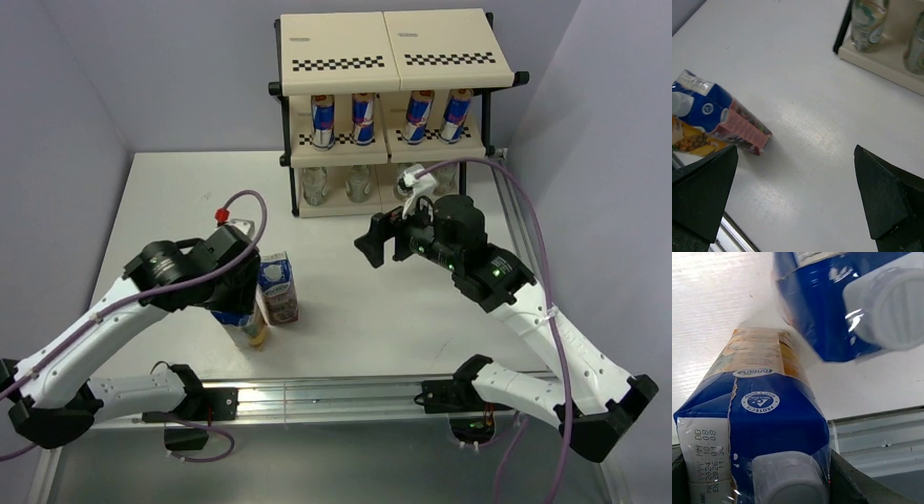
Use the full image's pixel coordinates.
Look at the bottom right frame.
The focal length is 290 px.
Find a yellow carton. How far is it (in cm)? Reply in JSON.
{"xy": [752, 429], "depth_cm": 10.9}
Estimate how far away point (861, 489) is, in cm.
8.8
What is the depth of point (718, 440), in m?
0.111
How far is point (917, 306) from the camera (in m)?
0.103
